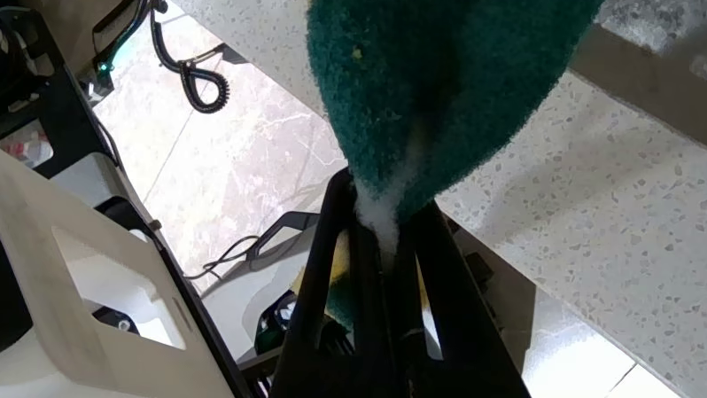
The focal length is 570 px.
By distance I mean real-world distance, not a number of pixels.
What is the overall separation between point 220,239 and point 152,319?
118.1 centimetres

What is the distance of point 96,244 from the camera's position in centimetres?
37.0

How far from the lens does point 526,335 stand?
1223mm

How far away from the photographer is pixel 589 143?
30.3 centimetres

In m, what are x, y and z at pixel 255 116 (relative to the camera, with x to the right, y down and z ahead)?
(-0.274, -0.228, 1.576)

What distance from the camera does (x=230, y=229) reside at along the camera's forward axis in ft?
5.20

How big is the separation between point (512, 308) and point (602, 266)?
0.99 m

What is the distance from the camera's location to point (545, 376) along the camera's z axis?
3.934 feet

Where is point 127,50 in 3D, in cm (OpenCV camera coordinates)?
(-74.3, -48.8, 183.4)

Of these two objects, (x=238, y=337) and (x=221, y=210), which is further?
(x=221, y=210)

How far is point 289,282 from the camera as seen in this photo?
1.17 meters

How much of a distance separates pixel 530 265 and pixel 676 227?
0.07m

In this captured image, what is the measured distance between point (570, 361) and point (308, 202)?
2.292 ft

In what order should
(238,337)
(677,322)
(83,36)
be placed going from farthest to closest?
1. (83,36)
2. (238,337)
3. (677,322)

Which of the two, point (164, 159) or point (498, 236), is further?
point (164, 159)

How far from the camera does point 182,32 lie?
170.8 cm

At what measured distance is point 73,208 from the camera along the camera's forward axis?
0.36m

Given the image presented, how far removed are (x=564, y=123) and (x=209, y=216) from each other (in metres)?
1.43

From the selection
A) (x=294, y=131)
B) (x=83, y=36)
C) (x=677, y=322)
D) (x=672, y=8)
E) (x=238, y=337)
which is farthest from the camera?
(x=83, y=36)

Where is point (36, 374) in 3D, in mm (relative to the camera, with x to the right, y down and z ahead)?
(-131, 73, 227)

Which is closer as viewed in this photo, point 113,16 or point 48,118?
point 48,118

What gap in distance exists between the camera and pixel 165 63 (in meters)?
1.74

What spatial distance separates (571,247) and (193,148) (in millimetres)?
1504
